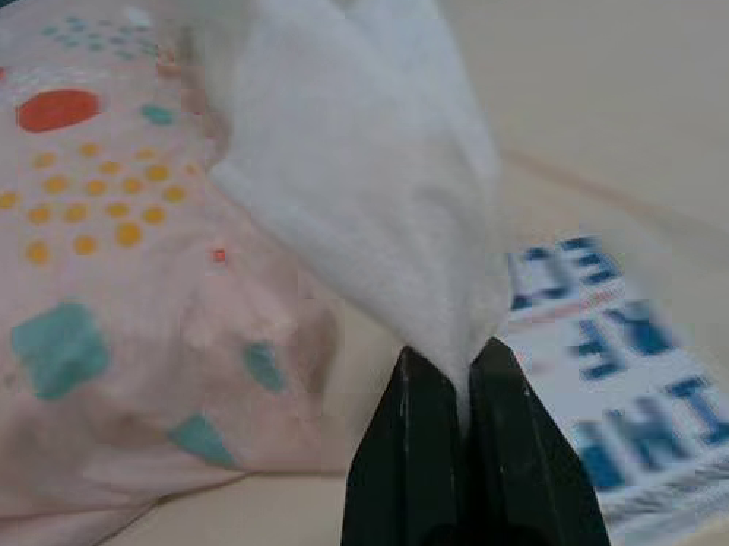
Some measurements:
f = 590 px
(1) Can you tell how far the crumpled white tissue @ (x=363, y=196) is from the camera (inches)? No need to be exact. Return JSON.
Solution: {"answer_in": 4}
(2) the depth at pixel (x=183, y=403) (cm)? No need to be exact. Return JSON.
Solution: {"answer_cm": 32}
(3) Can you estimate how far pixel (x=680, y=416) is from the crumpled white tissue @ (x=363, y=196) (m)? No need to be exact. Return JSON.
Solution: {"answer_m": 0.30}
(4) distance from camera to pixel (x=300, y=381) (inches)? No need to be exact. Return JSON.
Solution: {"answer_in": 13}
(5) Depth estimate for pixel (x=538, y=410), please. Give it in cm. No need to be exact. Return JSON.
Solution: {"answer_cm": 8}
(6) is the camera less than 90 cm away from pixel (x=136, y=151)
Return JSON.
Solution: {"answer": true}
